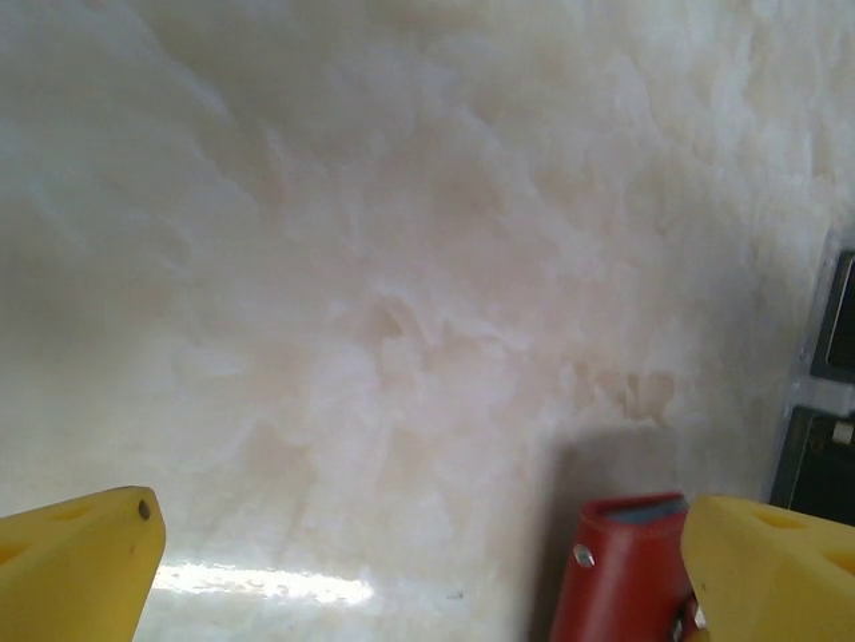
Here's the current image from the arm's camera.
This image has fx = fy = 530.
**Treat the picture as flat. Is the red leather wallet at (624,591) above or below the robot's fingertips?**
below

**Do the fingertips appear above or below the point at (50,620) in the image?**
above

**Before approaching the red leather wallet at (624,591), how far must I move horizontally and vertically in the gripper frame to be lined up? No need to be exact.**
right by 3 in / down by 4 in

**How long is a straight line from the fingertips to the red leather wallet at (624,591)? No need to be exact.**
~5 in

